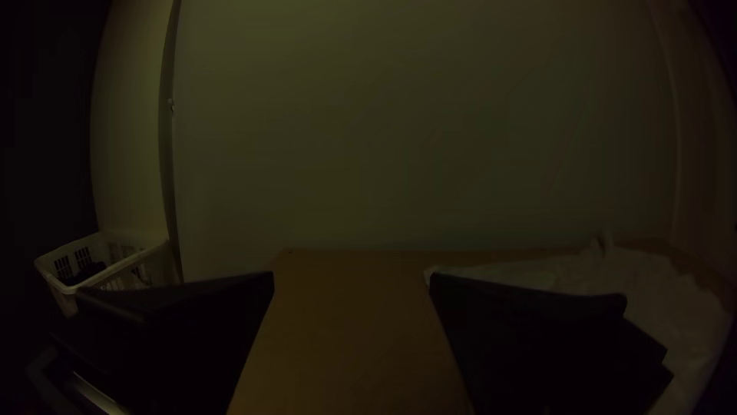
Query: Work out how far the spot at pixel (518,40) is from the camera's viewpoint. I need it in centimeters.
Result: Roughly 44.2cm.
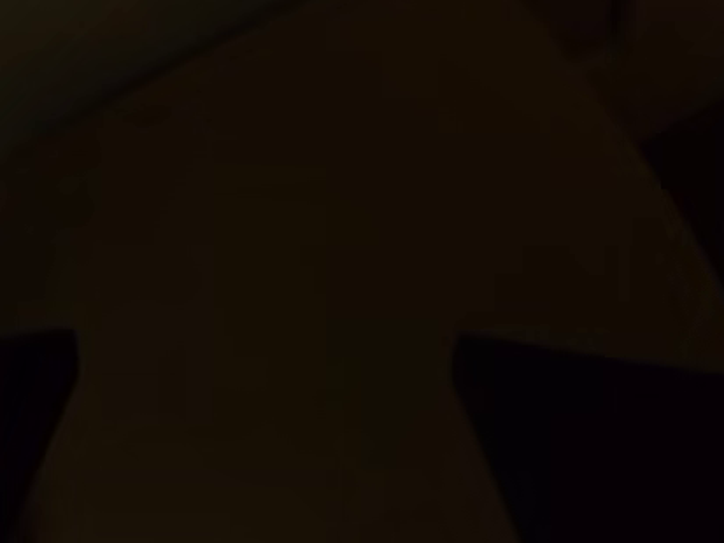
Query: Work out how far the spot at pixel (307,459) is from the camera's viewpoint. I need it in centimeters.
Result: Roughly 35.0cm.
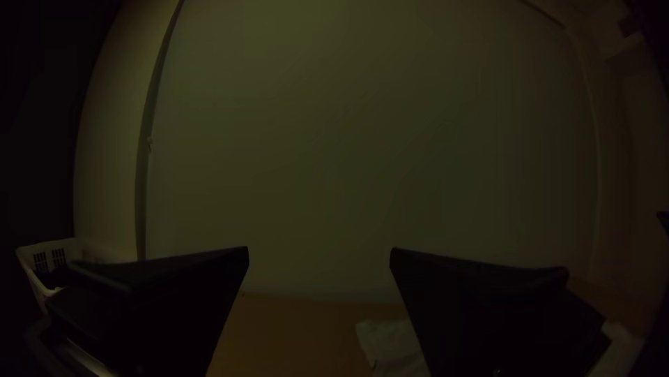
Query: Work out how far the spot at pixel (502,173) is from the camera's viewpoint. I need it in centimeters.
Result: Roughly 55.7cm.
